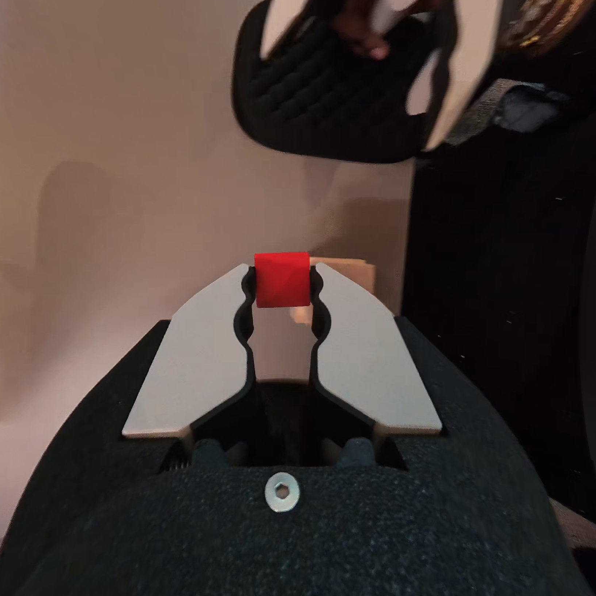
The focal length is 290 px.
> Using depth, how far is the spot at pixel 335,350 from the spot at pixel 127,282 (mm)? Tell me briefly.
approx 237 mm
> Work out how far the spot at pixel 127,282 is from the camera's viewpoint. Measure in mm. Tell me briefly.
The depth is 254 mm.
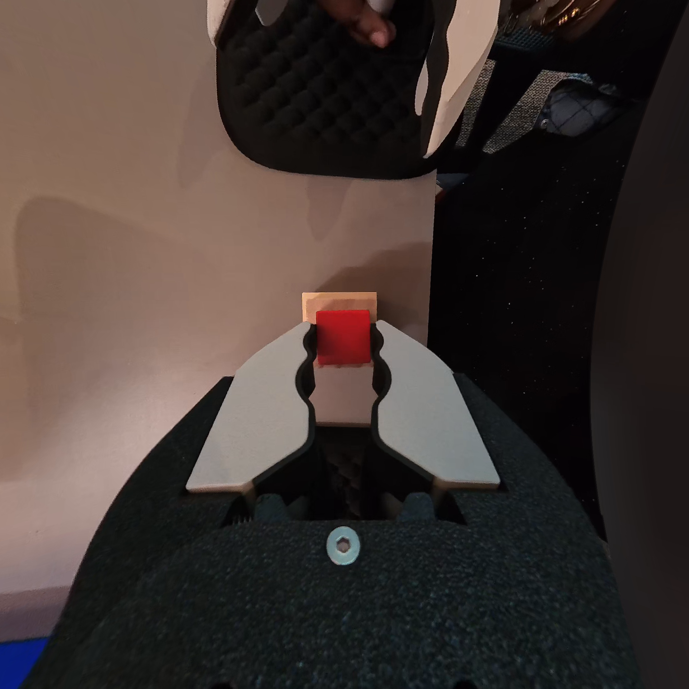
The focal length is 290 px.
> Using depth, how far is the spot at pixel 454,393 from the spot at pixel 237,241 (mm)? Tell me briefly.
approx 215 mm
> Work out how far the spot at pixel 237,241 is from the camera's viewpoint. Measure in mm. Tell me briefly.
The depth is 235 mm.
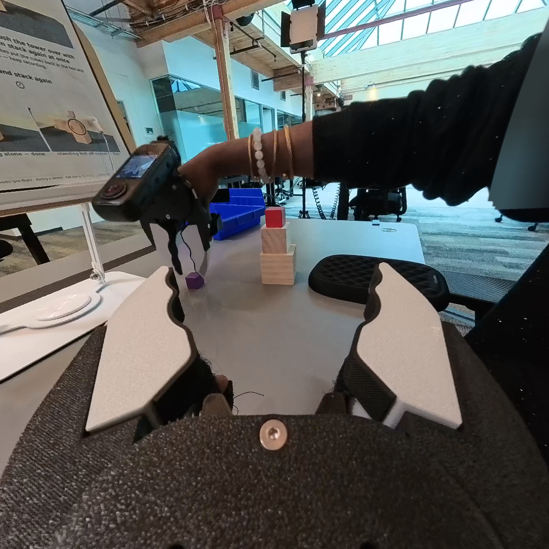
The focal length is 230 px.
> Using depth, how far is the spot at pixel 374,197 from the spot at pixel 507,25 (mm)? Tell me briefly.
approx 5517 mm
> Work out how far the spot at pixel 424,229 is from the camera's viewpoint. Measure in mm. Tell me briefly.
The depth is 2718 mm.
